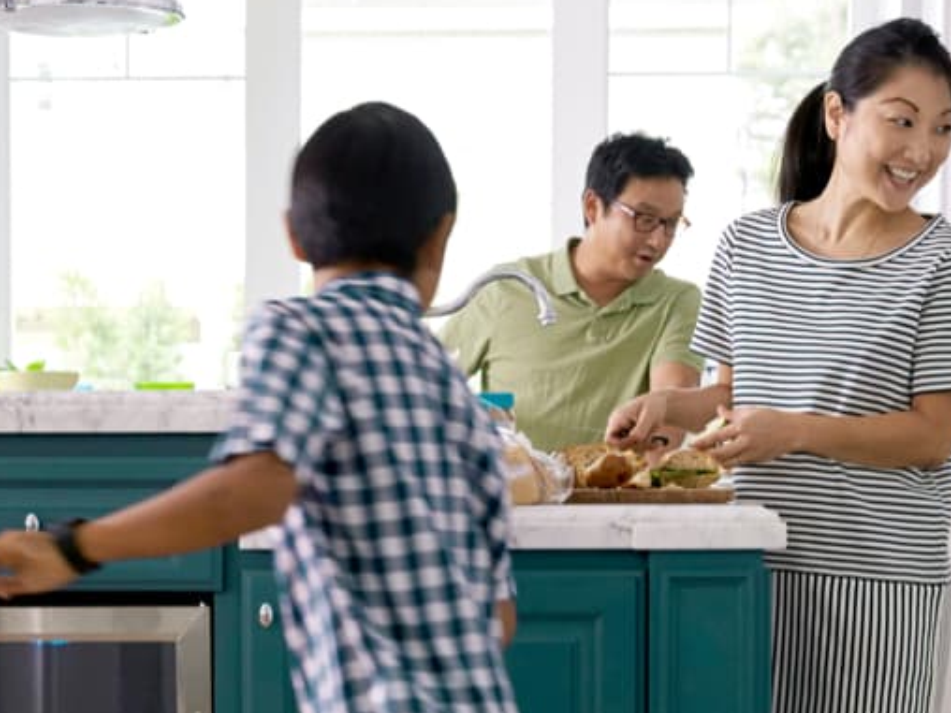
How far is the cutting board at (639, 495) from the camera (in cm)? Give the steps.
Endpoints: (571, 494), (733, 494)
Real size ≈ 20.2 cm
Size in pixels = 733 − 571 = 162 px
Focal length ≈ 2290 px
Depth = focal length × real size ÷ size in pixels = 2290 × 20.2 ÷ 162 = 285.5 cm
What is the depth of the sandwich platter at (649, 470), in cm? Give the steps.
Endpoints: (570, 473), (725, 473)
Real size ≈ 19.6 cm
Size in pixels = 725 − 570 = 155 px
Depth = focal length × real size ÷ size in pixels = 2290 × 19.6 ÷ 155 = 289.6 cm
